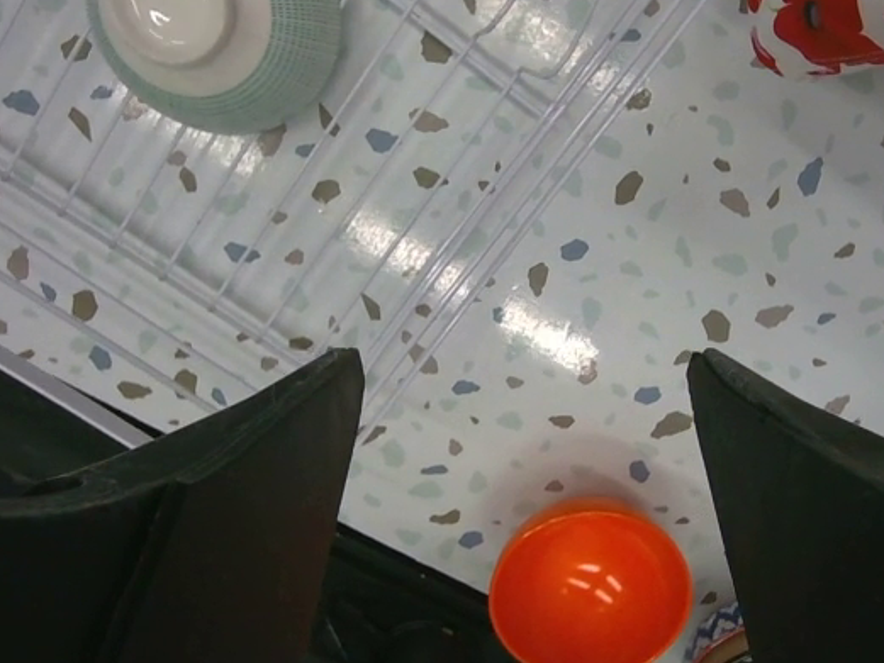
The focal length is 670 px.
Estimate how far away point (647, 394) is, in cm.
40.3
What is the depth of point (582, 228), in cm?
37.7
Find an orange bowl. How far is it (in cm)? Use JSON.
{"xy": [587, 589], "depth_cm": 40.7}
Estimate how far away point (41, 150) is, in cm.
35.7
